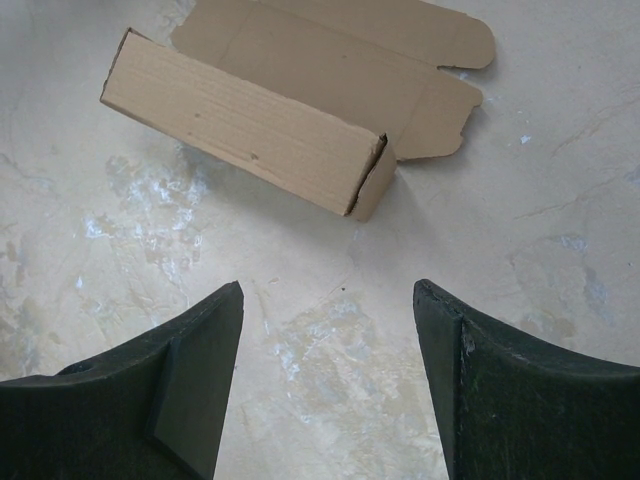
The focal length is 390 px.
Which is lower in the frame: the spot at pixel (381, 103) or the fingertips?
the fingertips

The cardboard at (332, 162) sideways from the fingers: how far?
right: 0.5 cm

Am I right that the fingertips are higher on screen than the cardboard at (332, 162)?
no

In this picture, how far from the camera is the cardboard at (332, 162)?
21.9 cm

